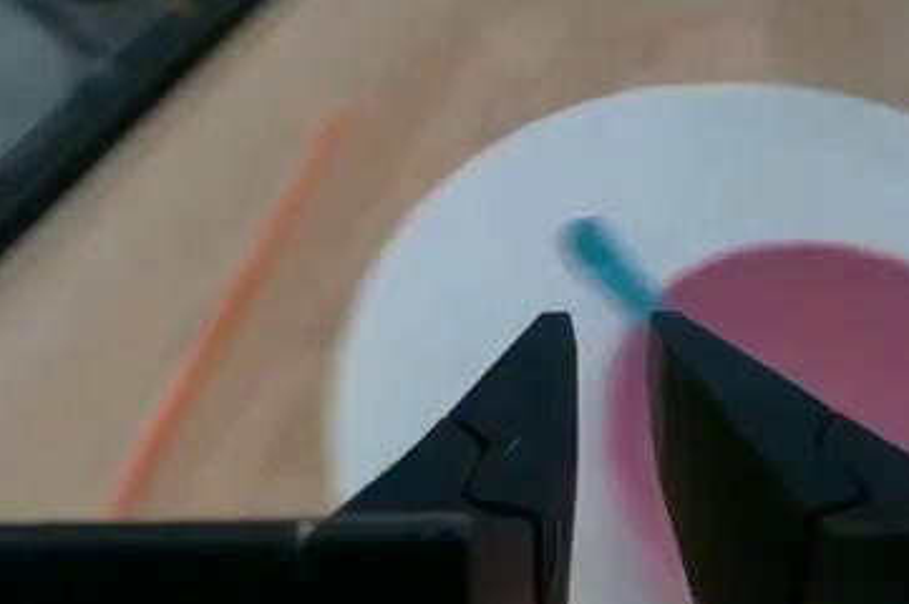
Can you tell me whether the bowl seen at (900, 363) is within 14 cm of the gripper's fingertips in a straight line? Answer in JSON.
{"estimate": false}
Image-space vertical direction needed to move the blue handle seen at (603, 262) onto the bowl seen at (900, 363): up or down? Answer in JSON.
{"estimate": "down"}
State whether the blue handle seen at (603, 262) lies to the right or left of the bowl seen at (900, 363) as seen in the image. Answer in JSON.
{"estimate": "left"}
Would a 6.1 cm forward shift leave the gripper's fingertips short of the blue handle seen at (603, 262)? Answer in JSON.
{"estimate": true}
